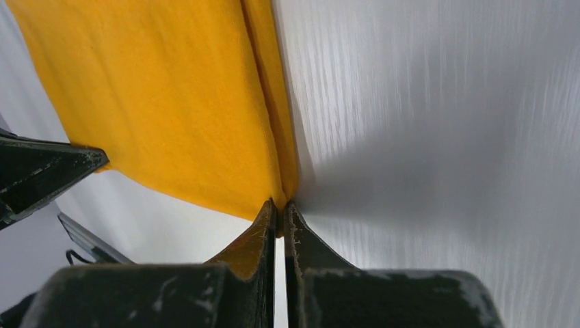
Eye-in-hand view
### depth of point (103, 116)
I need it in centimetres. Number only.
22.6

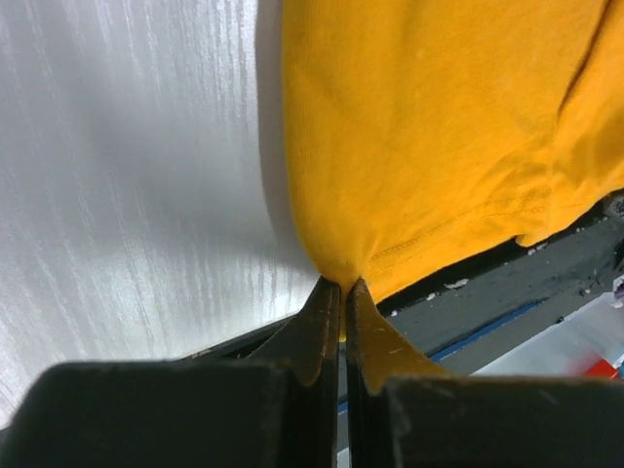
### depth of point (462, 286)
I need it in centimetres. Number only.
21.8

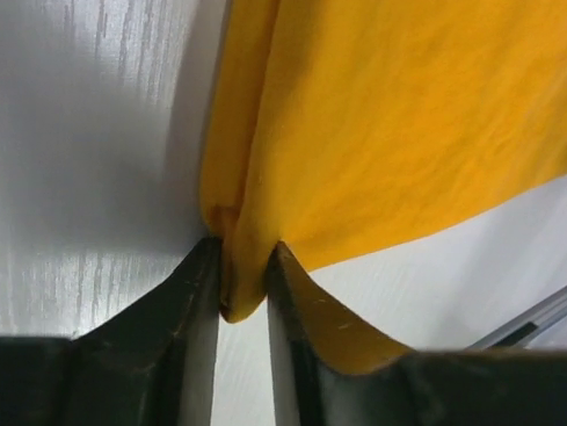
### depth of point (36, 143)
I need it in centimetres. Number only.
9.5

